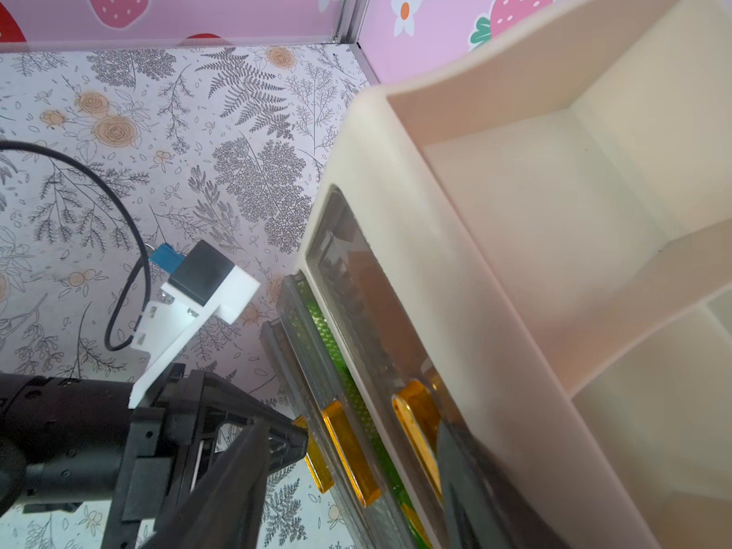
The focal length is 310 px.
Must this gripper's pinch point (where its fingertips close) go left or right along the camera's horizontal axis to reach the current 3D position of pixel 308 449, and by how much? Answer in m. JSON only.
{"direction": "left", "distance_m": 0.036}

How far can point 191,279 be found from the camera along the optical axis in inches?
7.00

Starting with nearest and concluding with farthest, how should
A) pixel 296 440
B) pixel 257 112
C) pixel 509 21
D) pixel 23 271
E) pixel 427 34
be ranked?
pixel 296 440, pixel 23 271, pixel 509 21, pixel 257 112, pixel 427 34

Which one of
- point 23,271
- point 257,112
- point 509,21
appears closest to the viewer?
point 23,271

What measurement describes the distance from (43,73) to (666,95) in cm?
52.0

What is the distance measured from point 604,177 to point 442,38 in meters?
0.357

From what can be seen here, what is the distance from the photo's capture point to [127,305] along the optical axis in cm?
26.6

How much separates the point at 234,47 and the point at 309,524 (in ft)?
1.741

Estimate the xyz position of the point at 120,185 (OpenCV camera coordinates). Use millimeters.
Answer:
(-250, -84, 298)

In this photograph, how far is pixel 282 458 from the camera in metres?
0.211

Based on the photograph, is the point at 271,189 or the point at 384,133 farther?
the point at 271,189

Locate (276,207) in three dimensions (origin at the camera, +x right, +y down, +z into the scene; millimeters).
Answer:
(-105, -72, 351)

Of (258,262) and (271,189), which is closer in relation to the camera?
(258,262)

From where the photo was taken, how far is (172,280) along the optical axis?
0.174 m

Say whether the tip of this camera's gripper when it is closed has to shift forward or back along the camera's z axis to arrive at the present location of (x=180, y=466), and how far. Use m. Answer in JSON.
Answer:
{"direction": "forward", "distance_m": 0.056}

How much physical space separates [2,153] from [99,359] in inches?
8.36

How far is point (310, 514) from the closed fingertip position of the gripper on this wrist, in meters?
0.221

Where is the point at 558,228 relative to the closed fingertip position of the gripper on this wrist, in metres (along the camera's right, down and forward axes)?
(0.086, -0.068, 0.039)

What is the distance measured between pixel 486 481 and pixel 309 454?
0.575 feet

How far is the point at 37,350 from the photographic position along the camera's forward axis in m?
0.233

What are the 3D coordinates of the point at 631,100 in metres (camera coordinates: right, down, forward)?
(0.116, -0.071, 0.140)

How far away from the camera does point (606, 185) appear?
0.148m

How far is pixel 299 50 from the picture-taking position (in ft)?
1.498

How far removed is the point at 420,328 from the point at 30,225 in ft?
1.195

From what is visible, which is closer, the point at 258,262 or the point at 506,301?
the point at 506,301

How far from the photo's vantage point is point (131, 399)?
5.98 inches

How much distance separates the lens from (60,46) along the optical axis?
0.354 m
